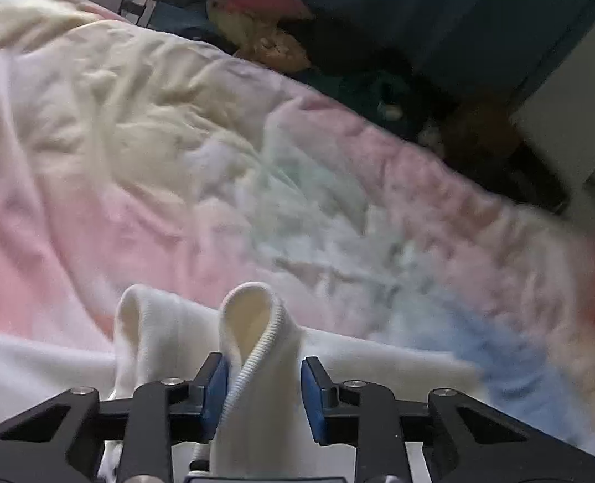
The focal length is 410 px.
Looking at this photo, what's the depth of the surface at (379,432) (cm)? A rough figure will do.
Estimated at 8 centimeters.

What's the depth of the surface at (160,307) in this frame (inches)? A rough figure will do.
It's 6 inches away.

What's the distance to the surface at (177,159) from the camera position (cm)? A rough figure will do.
It's 32 centimeters away.

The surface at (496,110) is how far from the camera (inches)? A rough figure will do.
Estimated at 64 inches.

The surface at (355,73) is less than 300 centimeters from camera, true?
yes

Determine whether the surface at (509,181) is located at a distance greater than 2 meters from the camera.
no

